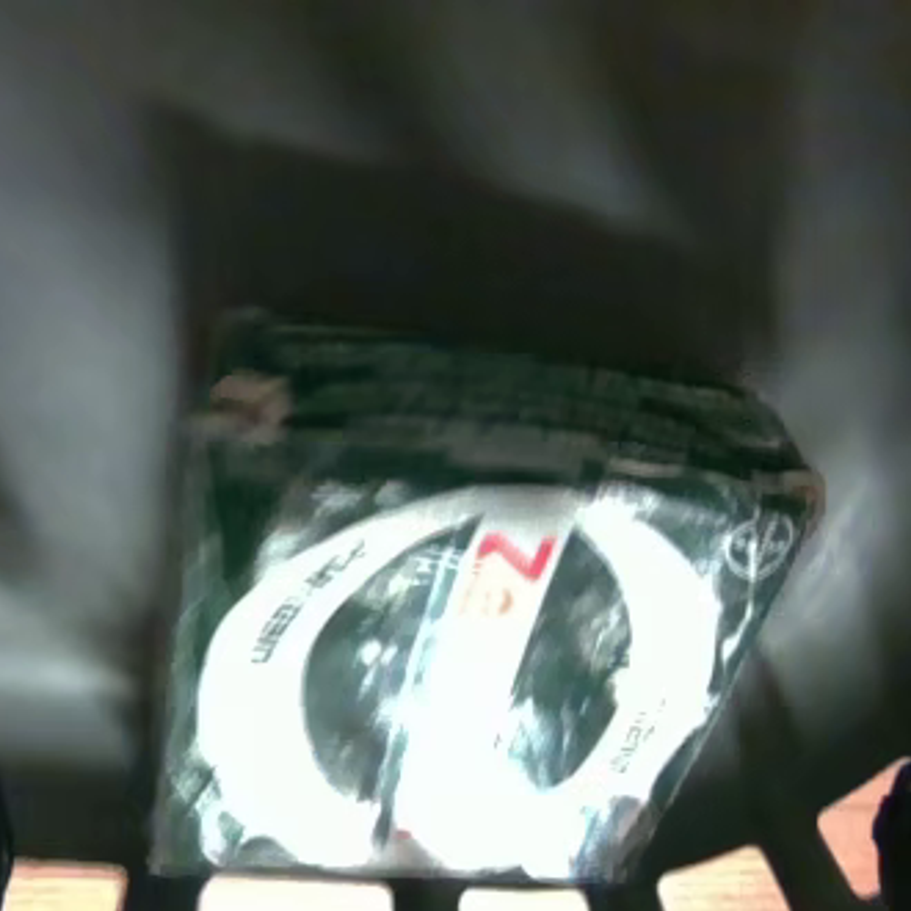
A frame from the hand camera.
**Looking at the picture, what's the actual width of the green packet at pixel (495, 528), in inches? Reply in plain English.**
To grasp the green packet at pixel (495, 528), the gripper must open about 2.3in.

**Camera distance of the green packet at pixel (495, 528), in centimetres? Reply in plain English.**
The estimated depth of the green packet at pixel (495, 528) from the camera is 8.6cm.

